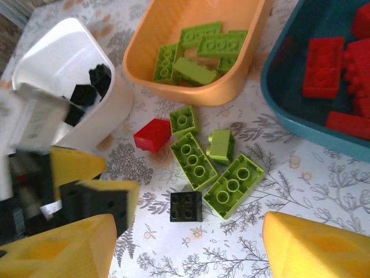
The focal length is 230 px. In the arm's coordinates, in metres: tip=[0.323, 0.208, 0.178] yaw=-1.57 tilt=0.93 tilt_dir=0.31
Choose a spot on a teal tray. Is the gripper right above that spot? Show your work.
Teal tray: at (289, 81)
Spot straight below the gripper: (249, 233)
Offset right in the image ≈ 0.069 m
Offset up in the image ≈ 0.161 m
Image right, in the arm's axes = (cos(yaw), sin(yaw)) = (cos(-1.57), sin(-1.57)) = (0.001, -1.000)
Image up, in the arm's axes = (-sin(yaw), cos(yaw)) = (1.000, 0.001)
Move = offset right × image right + offset up × image up = 0.069 × (0.001, -1.000) + 0.161 × (1.000, 0.001) = (0.161, -0.069) m
New position = tip + move = (0.323, 0.208) + (0.161, -0.069) = (0.484, 0.139) m
Distance to move = √(0.161² + (-0.069)²) = 0.175 m
Lined up (within 0.02 m)? 0.175 ≥ 0.02, so no
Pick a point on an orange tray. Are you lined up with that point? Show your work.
Orange tray: at (173, 26)
Spot straight below the gripper: (249, 233)
Offset right in the image ≈ -0.075 m
Offset up in the image ≈ 0.307 m
Image right, in the arm's axes = (cos(yaw), sin(yaw)) = (cos(-1.57), sin(-1.57)) = (0.001, -1.000)
Image up, in the arm's axes = (-sin(yaw), cos(yaw)) = (1.000, 0.001)
Move = offset right × image right + offset up × image up = -0.075 × (0.001, -1.000) + 0.307 × (1.000, 0.001) = (0.307, 0.075) m
New position = tip + move = (0.323, 0.208) + (0.307, 0.075) = (0.630, 0.283) m
Distance to move = √(0.307² + 0.075²) = 0.316 m
Lined up (within 0.02 m)? 0.316 ≥ 0.02, so no
